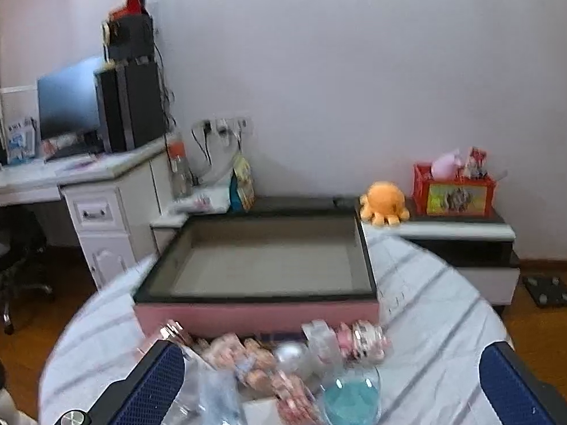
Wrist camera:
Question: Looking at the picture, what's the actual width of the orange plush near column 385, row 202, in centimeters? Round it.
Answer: It measures about 17 cm.

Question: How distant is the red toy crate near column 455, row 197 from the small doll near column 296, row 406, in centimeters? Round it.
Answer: roughly 127 cm

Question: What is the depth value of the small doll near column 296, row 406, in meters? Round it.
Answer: The depth is 0.26 m.

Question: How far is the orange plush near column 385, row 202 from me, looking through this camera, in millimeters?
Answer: Somewhere near 1313 mm.

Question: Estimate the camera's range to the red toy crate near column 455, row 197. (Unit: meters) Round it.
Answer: It's 1.37 m away.

